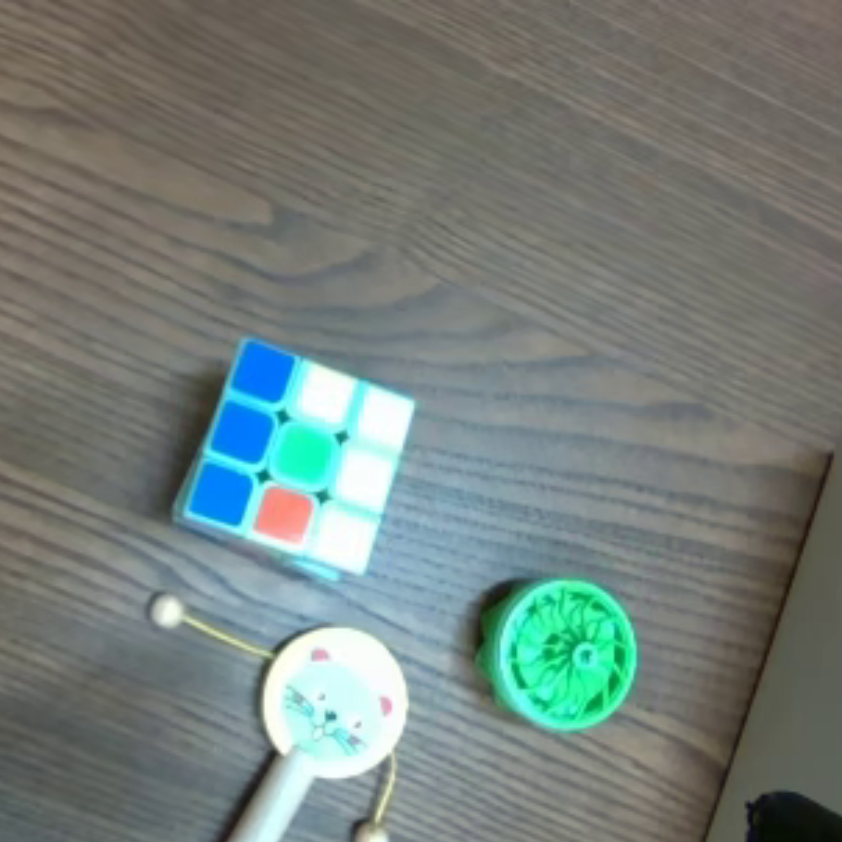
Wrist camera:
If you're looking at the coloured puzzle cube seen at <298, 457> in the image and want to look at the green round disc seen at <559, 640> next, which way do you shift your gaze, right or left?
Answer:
right
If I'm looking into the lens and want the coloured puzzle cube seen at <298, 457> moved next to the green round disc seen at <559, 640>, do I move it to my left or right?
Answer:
left
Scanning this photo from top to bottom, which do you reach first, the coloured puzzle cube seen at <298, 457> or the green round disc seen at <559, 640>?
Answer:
the coloured puzzle cube
